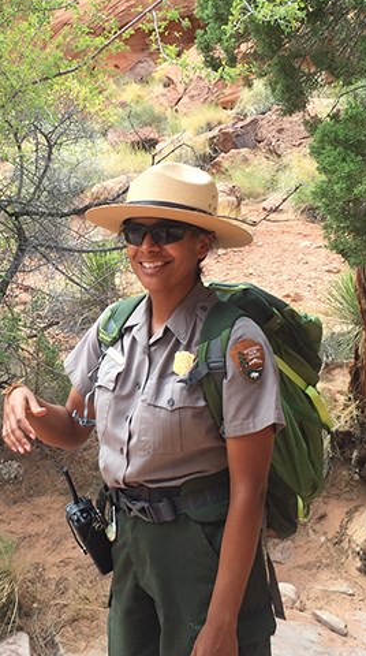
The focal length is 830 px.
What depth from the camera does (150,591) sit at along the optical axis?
2.07 m

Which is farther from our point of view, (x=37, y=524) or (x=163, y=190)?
(x=37, y=524)

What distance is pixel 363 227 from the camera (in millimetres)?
4048

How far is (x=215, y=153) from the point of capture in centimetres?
1414

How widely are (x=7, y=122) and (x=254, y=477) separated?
343cm

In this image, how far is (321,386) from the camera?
6509 mm

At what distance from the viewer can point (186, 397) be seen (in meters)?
1.93

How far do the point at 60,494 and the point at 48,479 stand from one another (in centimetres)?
15

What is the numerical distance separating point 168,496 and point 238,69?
3098mm

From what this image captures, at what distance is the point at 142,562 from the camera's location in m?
2.09

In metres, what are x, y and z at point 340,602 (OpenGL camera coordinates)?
(0.92, -1.59, -4.88)

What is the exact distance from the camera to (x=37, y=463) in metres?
5.71

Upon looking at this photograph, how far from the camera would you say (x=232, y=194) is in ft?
36.4

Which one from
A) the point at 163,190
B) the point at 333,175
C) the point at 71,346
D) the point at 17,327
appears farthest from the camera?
the point at 71,346

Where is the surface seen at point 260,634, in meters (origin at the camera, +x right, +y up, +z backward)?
(0.19, -0.76, -2.08)

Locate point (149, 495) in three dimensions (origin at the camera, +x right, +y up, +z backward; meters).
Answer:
(-0.08, -0.41, -2.03)

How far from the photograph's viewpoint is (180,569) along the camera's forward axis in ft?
6.58

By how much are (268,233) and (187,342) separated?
8657mm

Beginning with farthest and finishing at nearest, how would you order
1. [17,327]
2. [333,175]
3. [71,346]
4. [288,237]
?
[288,237] > [71,346] > [17,327] > [333,175]

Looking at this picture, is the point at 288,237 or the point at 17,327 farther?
the point at 288,237

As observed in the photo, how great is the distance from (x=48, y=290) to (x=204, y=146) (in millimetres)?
8526

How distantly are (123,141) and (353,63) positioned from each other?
1086 centimetres
